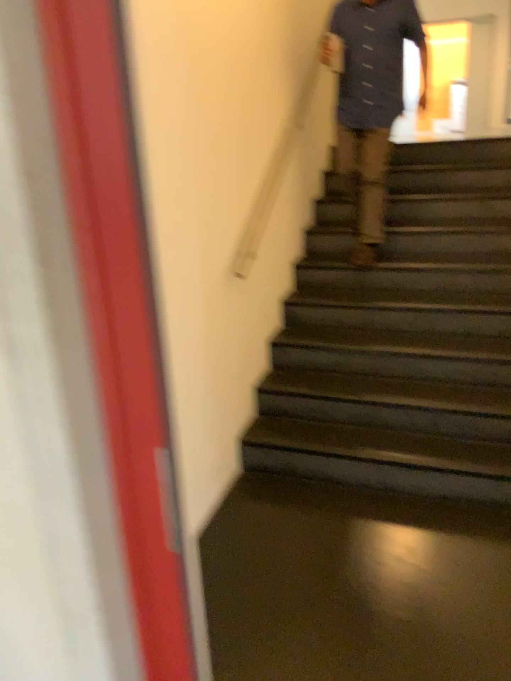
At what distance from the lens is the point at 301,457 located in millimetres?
2723

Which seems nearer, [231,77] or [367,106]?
[231,77]

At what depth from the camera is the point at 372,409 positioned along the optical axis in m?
2.85

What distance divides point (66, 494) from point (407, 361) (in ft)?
7.86

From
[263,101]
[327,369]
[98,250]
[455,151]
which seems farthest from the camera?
[455,151]

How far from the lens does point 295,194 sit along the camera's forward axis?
3441 mm

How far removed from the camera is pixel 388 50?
309cm

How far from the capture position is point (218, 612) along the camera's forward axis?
2.00 meters

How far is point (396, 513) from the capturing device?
97.2 inches

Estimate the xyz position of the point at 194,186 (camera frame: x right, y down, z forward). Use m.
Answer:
(-0.23, -0.56, 2.13)

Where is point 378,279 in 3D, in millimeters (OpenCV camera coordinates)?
(756, -329, 3443)

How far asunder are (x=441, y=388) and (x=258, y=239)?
120 centimetres

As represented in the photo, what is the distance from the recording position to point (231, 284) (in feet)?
8.46

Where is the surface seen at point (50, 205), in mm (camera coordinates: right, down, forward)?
(-266, -168, 736)

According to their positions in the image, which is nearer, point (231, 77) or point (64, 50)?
point (64, 50)

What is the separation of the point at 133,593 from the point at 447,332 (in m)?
2.46

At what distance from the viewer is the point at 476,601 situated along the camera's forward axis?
1.98 meters

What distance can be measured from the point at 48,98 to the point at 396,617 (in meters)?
1.92

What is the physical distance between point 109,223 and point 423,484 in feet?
7.03

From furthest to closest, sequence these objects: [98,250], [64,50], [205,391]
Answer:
[205,391], [98,250], [64,50]

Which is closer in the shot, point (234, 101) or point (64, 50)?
point (64, 50)

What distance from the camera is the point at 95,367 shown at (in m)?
0.86

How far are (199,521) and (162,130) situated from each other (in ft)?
4.79
